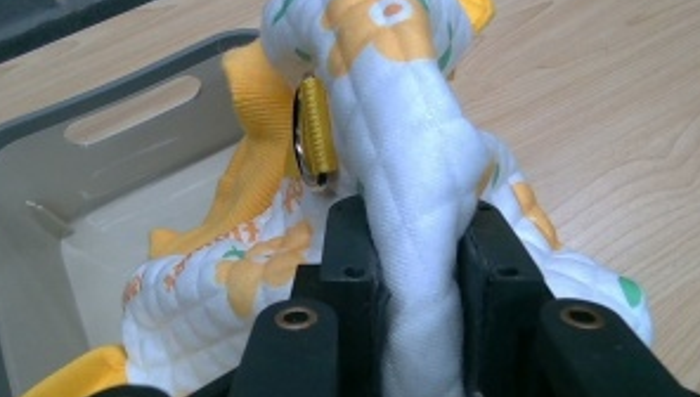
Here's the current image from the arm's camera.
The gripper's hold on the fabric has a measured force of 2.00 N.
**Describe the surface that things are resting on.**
A light wood-grain surface

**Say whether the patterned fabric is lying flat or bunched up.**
The patterned fabric is bunched up.

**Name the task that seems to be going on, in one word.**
Tidying

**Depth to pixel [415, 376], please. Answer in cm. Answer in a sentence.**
The camera sees pixel [415, 376] at a depth of 7.9 cm.

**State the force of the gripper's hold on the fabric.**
2.00 N

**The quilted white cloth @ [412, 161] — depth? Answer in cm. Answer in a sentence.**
From the viewpoint of this photo, the quilted white cloth @ [412, 161] is 8.3 cm away.

